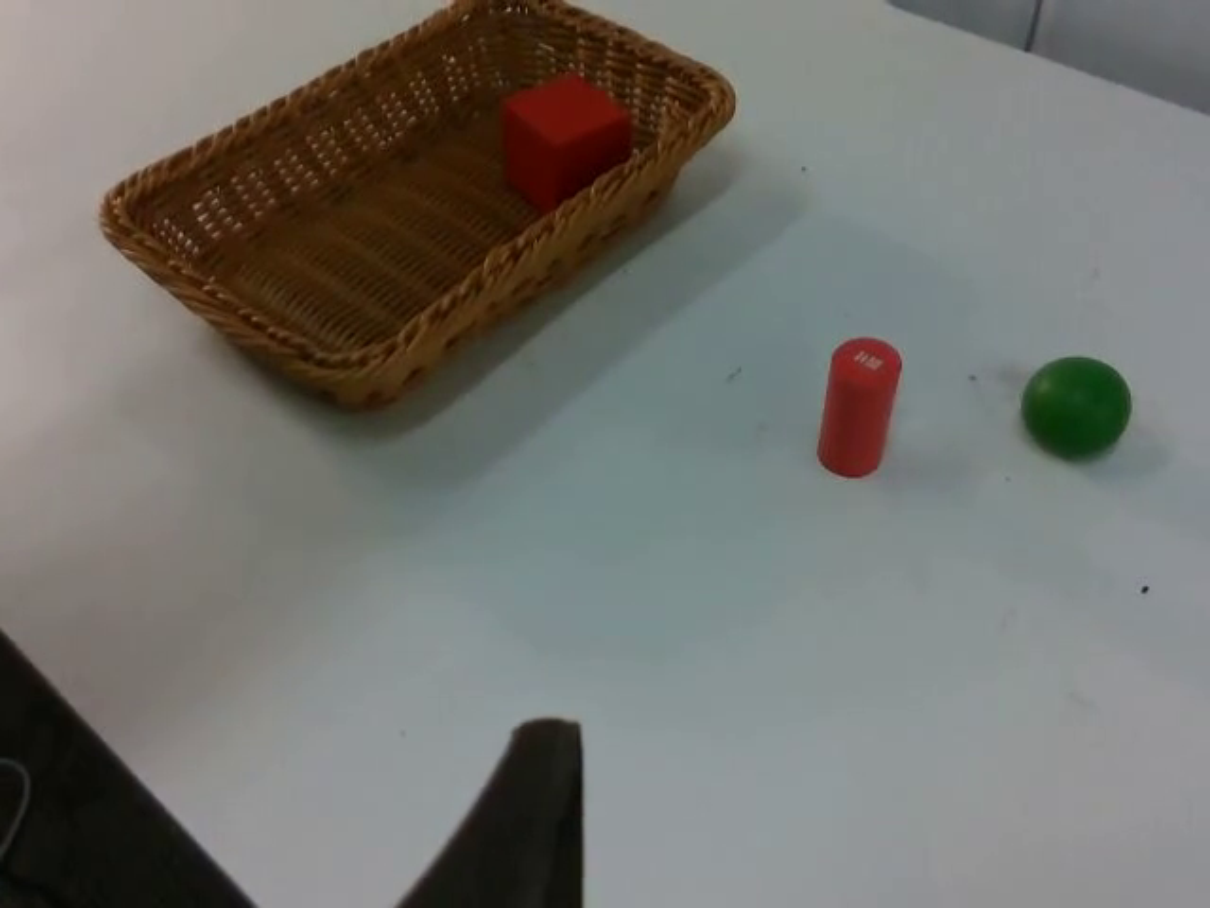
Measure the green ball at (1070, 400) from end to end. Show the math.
Real span ≈ 4.5 cm
Edges: (1039, 369), (1114, 444)
Span in pixels = sqrt((1114 - 1039)^2 + (444 - 369)^2) = 106 px
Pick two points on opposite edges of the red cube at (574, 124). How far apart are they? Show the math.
Real span ≈ 7.0 cm
Edges: (505, 169), (615, 98)
Span in pixels = sqrt((615 - 505)^2 + (169 - 98)^2) = 131 px
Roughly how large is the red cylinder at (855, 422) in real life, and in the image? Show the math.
Real span ≈ 6.5 cm
Edges: (847, 477), (870, 337)
Span in pixels = sqrt((870 - 847)^2 + (477 - 337)^2) = 142 px
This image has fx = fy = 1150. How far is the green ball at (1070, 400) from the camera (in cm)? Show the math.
Distance from the camera = focal length * real span / span in pixels = 1150 * 4.5 / 106 = 48.8 cm
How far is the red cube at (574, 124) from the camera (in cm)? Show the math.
Distance from the camera = focal length * real span / span in pixels = 1150 * 7.0 / 131 = 61.5 cm
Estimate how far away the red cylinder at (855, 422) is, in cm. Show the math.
Distance from the camera = focal length * real span / span in pixels = 1150 * 6.5 / 142 = 52.6 cm
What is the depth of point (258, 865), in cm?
40.8
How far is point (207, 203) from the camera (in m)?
0.59
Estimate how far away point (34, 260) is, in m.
0.64
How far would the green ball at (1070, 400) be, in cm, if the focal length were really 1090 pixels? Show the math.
Distance from the camera = focal length * real span / span in pixels = 1090 * 4.5 / 106 = 46.3 cm
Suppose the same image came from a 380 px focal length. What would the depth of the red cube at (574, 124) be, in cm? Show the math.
Distance from the camera = focal length * real span / span in pixels = 380 * 7.0 / 131 = 20.3 cm
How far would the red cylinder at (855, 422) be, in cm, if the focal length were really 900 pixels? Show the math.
Distance from the camera = focal length * real span / span in pixels = 900 * 6.5 / 142 = 41.2 cm
